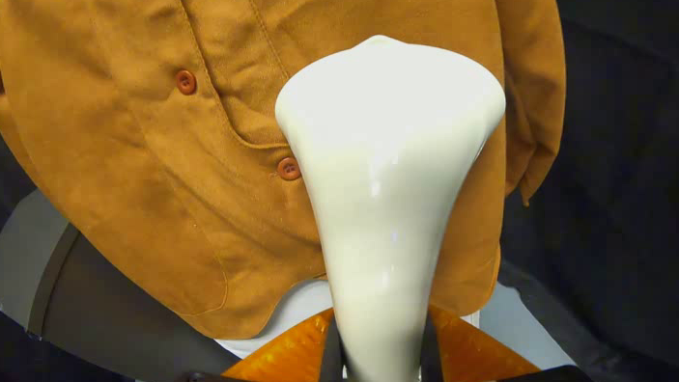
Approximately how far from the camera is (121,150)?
18.3 centimetres

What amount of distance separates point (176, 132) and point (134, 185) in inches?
2.68

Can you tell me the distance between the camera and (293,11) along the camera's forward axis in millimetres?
132

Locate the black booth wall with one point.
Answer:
[674, 154]

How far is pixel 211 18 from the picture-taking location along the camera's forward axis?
132 millimetres

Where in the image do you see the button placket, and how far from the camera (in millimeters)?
(186, 83), 154 millimeters

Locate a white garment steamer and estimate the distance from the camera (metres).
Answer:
[384,202], 0.117 metres

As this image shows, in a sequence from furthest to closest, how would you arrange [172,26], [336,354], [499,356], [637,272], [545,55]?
[637,272], [545,55], [172,26], [336,354], [499,356]

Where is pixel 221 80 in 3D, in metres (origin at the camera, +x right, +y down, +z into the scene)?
(-0.066, -0.067, 0.154)

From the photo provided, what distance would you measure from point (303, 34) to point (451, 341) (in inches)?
6.77

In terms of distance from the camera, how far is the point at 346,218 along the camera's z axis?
121mm

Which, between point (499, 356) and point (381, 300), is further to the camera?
point (381, 300)

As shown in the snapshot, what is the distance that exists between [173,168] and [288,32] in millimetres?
121

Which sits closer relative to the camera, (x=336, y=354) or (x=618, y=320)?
(x=336, y=354)

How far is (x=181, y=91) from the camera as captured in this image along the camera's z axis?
157mm

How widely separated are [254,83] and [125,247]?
0.190 metres

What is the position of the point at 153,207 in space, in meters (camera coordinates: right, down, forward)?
(-0.144, 0.016, 0.213)

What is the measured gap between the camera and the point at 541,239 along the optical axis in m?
0.726

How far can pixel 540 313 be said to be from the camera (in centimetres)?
78.7

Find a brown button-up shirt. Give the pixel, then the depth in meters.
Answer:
(260, 58), 0.146 meters

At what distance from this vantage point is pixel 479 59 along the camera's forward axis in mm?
149
